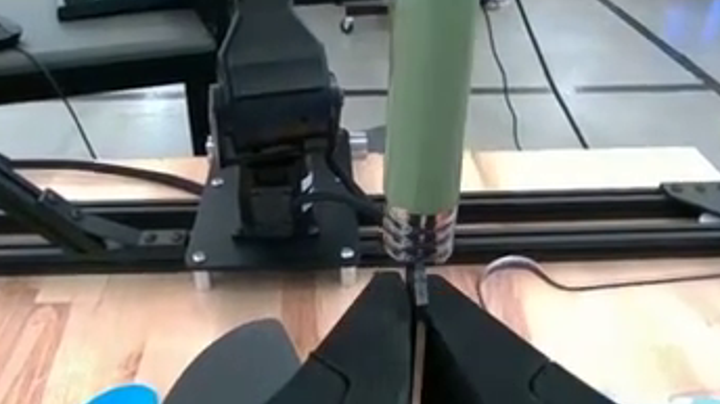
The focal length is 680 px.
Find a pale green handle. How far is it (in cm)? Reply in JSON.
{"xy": [432, 15], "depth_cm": 8.2}
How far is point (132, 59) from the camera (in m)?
0.76
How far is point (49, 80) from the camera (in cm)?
74.0
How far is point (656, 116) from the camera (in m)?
2.79
